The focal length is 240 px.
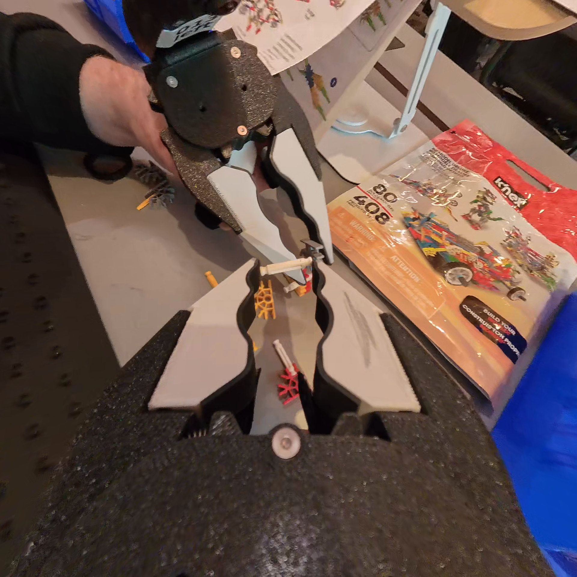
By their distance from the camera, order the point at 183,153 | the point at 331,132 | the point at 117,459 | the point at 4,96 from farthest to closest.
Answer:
the point at 331,132, the point at 4,96, the point at 183,153, the point at 117,459

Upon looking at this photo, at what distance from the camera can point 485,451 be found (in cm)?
5.4

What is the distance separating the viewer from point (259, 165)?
18.7 cm

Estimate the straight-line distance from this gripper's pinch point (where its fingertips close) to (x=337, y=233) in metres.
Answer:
0.13

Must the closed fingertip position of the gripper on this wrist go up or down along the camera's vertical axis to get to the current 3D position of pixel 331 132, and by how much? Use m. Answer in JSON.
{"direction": "up", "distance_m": 0.199}

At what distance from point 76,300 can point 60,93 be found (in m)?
0.16

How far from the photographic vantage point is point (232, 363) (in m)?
0.07

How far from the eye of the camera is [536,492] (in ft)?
0.47

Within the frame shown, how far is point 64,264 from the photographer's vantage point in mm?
206

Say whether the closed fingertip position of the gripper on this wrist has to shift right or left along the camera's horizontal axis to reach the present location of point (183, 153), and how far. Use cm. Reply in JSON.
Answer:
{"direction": "left", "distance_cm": 6.5}

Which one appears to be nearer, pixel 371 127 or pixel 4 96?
pixel 4 96

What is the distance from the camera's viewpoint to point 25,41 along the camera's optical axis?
6.90 inches

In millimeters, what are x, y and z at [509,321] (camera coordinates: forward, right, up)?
(238, 218, -32)

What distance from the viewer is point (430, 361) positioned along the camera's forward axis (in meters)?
0.07

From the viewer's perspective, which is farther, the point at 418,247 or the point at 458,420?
the point at 418,247

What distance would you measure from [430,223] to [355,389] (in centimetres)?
28.8

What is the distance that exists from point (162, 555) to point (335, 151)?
0.37m

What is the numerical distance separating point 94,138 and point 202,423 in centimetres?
27.3

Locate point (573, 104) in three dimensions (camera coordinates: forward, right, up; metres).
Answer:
(0.879, 1.034, 0.668)

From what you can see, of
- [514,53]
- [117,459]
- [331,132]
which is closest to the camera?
[117,459]

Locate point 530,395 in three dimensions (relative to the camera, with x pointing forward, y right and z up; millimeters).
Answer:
(207, 207, -91)

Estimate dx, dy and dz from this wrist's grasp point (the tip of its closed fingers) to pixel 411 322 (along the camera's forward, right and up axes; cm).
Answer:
(9.0, 12.3, -4.9)

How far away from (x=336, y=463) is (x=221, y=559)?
0.077 feet

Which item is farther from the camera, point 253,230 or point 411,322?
point 411,322

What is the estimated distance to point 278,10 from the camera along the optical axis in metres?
0.17

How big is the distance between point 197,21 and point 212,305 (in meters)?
0.13

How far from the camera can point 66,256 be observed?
0.21m
